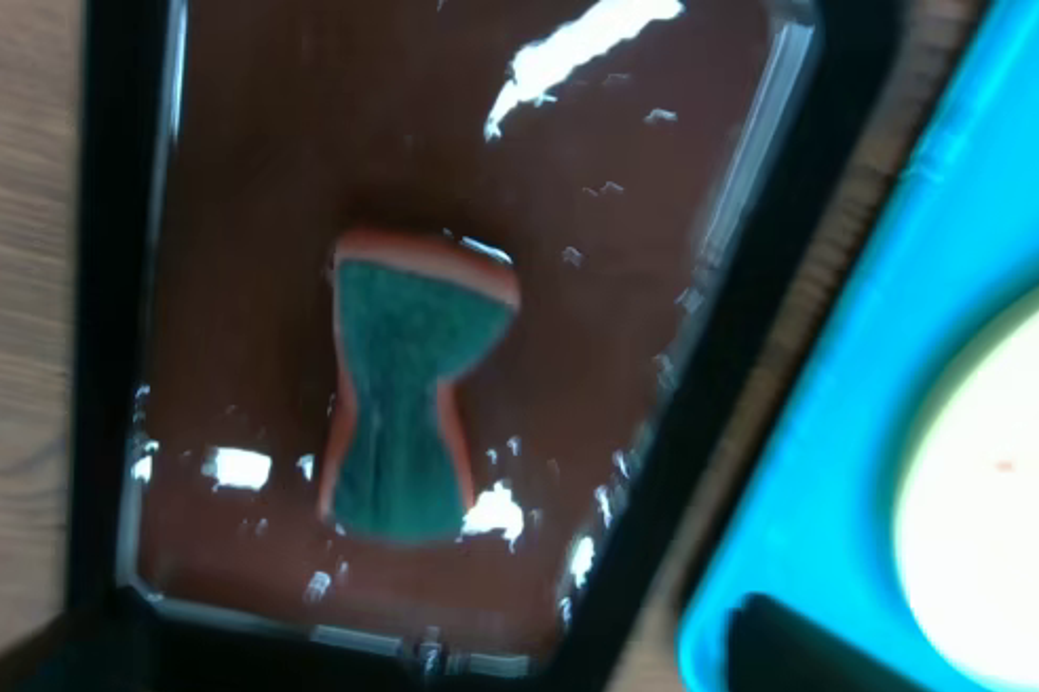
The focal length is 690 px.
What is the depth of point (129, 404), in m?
0.230
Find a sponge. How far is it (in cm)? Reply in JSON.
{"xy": [425, 296], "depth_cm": 19.1}
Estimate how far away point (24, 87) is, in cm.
19.4
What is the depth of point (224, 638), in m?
0.266
